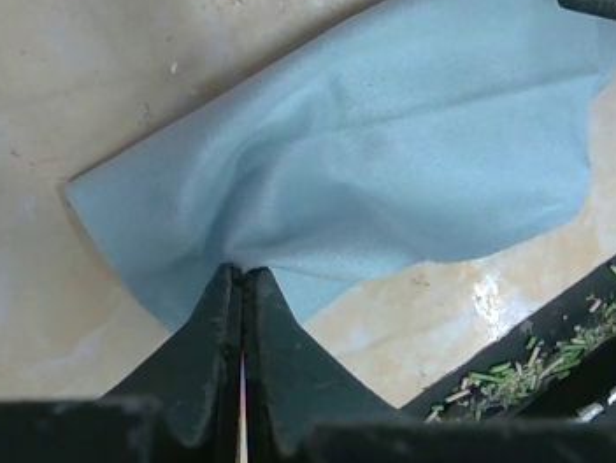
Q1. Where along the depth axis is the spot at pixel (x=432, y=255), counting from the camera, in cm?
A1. 17 centimeters

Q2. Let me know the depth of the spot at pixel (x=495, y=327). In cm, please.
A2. 20 centimeters

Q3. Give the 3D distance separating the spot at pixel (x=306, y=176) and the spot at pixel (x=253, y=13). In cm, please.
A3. 4 centimeters

